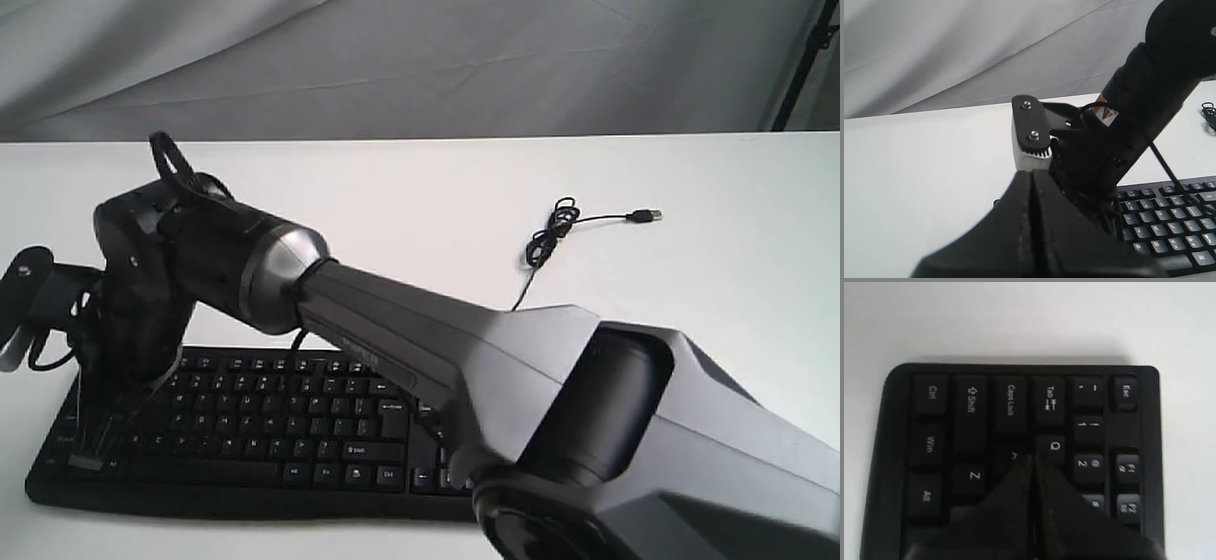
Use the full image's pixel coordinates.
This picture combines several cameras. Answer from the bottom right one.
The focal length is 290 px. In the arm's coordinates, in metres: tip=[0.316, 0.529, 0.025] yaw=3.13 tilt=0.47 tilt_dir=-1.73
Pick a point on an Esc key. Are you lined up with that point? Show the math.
Esc key: pixel (1125, 391)
Where the gripper would land: (1026, 478)
Gap right in the picture ≈ 0.047 m
Gap up in the picture ≈ 0.047 m
Picture right, in the arm's axes = (cos(yaw), sin(yaw)) = (cos(3.13), sin(3.13)) = (-1.000, 0.012)
Picture up, in the arm's axes = (-sin(yaw), cos(yaw)) = (-0.012, -1.000)
Move = gap right × picture right + gap up × picture up = 0.047 × (-1.000, 0.012) + 0.047 × (-0.012, -1.000) = (-0.048, -0.046) m
Target = tip + move = (0.316, 0.529) + (-0.048, -0.046) = (0.268, 0.483) m
Length of the move = √((-0.048)² + (-0.046)²) = 0.066 m
Lined up (within 0.02 m)? 0.066 ≥ 0.02, so no
